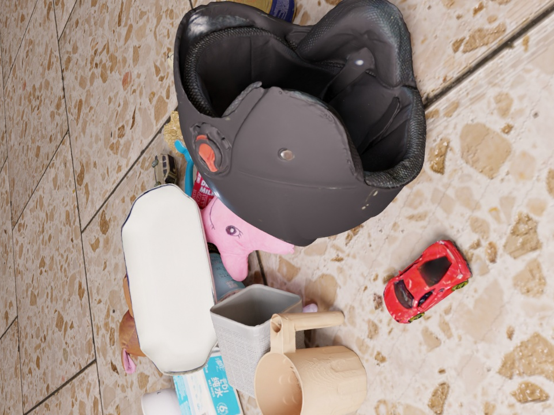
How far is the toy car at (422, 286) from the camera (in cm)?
53.9
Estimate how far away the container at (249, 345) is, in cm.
66.9
